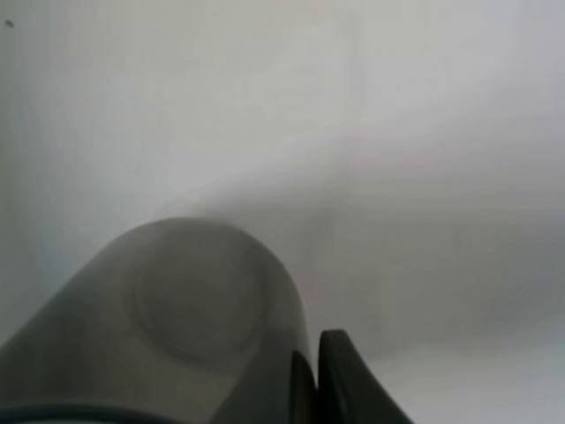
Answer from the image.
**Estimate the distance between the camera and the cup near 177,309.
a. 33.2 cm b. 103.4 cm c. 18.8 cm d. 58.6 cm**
c

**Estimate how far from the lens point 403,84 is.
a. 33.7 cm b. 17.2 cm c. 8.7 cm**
b

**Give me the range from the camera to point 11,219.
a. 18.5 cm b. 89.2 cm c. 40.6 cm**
a

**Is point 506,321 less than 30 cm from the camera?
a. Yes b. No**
a

